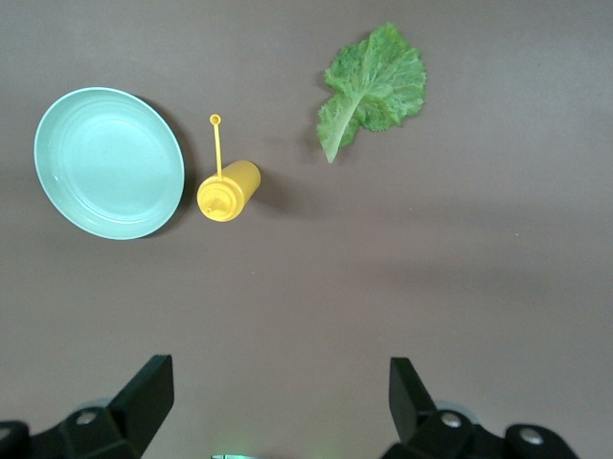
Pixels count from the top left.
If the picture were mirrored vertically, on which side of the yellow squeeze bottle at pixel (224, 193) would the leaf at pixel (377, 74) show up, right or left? right
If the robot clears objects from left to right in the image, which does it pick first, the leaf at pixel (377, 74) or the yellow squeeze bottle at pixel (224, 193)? the yellow squeeze bottle
